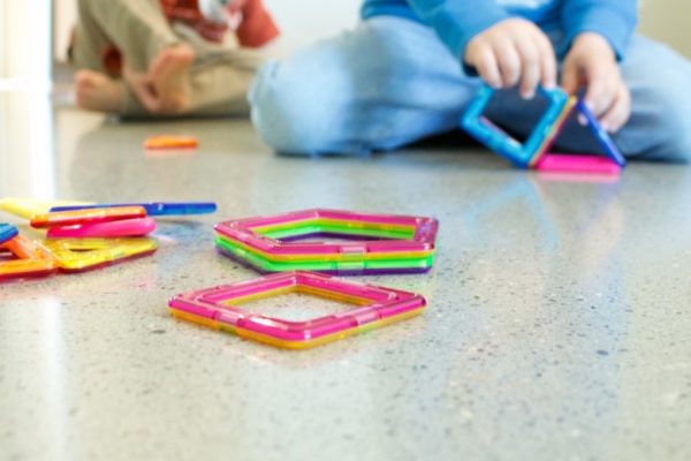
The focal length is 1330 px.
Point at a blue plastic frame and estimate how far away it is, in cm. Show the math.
Pixel: (503, 137)
Edges: (463, 128), (557, 119)
Size in pixels = sqrt((557 - 463)^2 + (128 - 119)^2) = 94 px
True size: about 6.5 cm
Distance = focal length * true size / size in pixels = 1330 * 6.5 / 94 = 92.0 cm
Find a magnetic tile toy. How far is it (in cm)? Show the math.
Pixel: (297, 333)
Edges: (171, 310), (424, 308)
Size in pixels = sqrt((424 - 171)^2 + (310 - 308)^2) = 253 px
True size: about 10.5 cm
Distance = focal length * true size / size in pixels = 1330 * 10.5 / 253 = 55.2 cm
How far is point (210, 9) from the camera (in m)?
1.29
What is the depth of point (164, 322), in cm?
55.6
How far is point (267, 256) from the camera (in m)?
0.60
